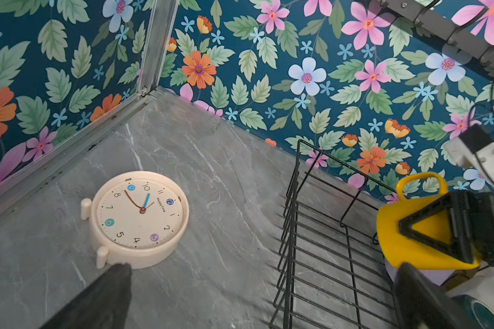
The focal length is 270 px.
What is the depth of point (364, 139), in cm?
68.3
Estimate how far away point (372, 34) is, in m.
0.577
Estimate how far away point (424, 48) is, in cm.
57.3
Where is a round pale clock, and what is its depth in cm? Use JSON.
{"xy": [136, 212], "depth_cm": 36.5}
